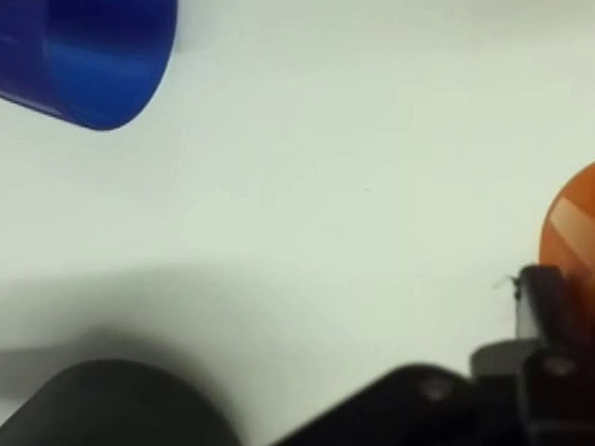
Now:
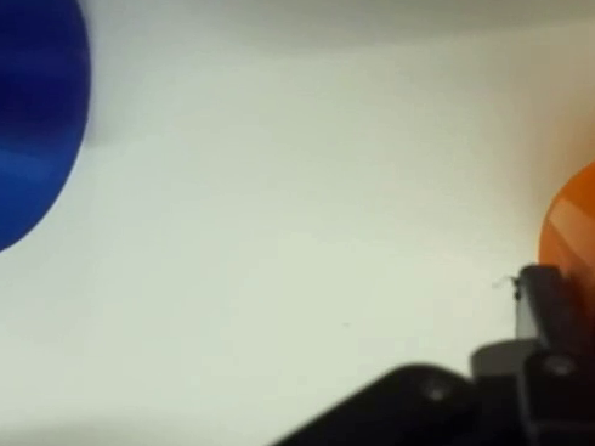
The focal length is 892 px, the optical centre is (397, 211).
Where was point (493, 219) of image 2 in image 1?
[479, 107]
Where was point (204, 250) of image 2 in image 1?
[262, 132]
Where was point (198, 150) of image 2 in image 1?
[257, 55]
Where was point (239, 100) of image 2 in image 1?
[288, 17]
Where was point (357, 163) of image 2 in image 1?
[376, 65]
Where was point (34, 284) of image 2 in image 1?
[135, 159]
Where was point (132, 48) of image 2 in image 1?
out of view
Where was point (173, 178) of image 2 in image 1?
[238, 77]
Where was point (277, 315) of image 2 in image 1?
[317, 182]
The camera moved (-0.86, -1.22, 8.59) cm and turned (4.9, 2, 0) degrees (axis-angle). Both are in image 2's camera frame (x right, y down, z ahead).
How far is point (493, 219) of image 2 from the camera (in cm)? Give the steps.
Same point in image 1: (479, 107)
Lens distortion: small
Without the rotation = (479, 107) rotated by (-4.9, -2, 0) degrees = (447, 184)
Shift in x = 447 - 493 = -46 px
Pixels from centre = 447 - 397 = 50 px
Depth = (focal length · move right - pixels from centre · move ahead) / shift = (892 · (-0.86) - 50 · 8.59) / (-46) = (-767.12 - 429.5) / (-46) = -1196.62 / (-46) = 26.0 cm
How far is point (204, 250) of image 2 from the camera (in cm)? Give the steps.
Same point in image 1: (262, 132)
Lens distortion: small
Without the rotation = (262, 132) rotated by (-4.9, -2, 0) degrees = (231, 208)
Shift in y = 208 - 250 = -42 px
Pixels from centre = 208 - 211 = -3 px
Depth = (focal length · move down - pixels from centre · move ahead) / shift = (892 · (-1.22) - (-3) · 8.59) / (-42) = (-1088.24 - (-25.77)) / (-42) = -1062.47 / (-42) = 25.3 cm
